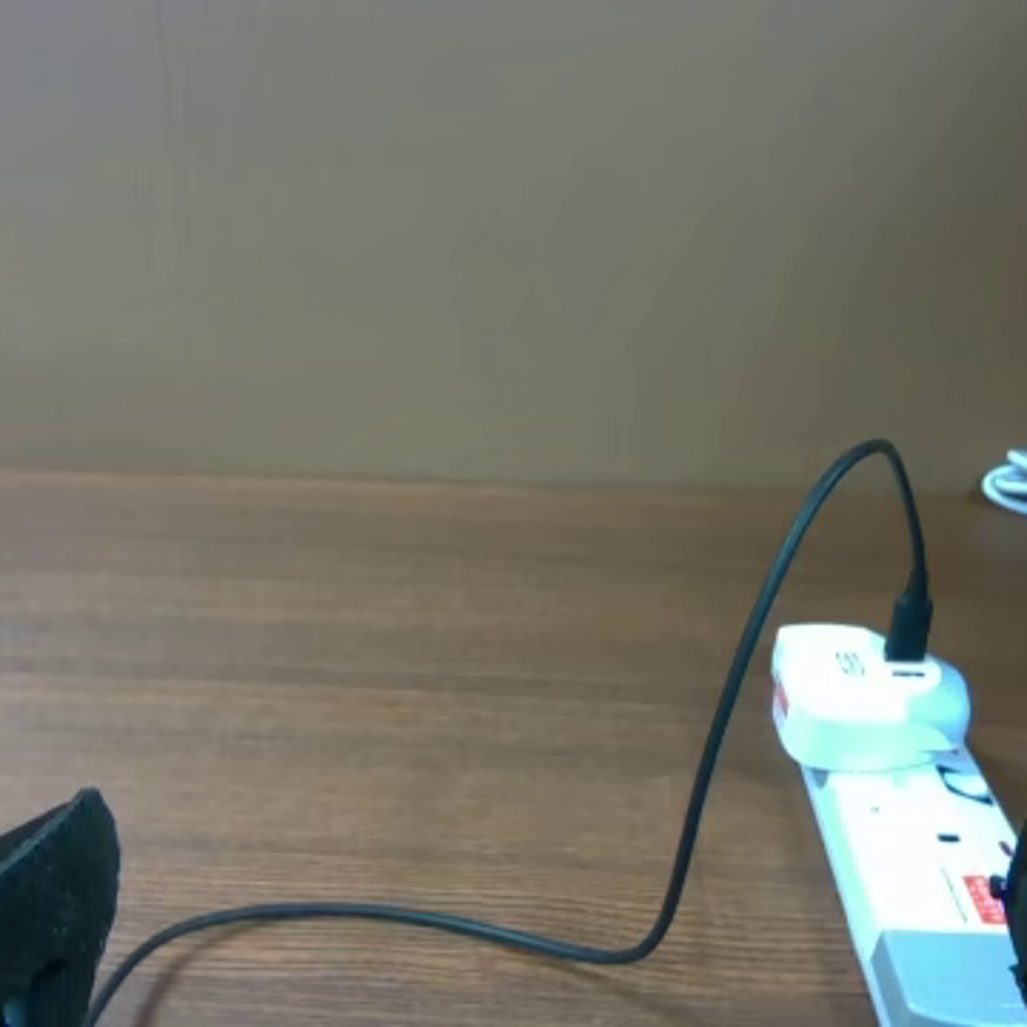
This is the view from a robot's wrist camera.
Question: Which side edge of the image, right or left, would the white adapter reach if pushed sideways along the longest route out?
[A] left
[B] right
Answer: [A]

Question: For a grab at the centre of this view, which way would the grab be too far relative to the socket, right or left?
[A] left
[B] right
Answer: [A]

Question: Splitting the image down the middle, would the right piece hold less or more of the socket than the left piece?
[A] less
[B] more
Answer: [B]

Question: Sharing only one half of the picture, left or right, which half would mostly leave out the white adapter?
[A] left
[B] right
Answer: [A]

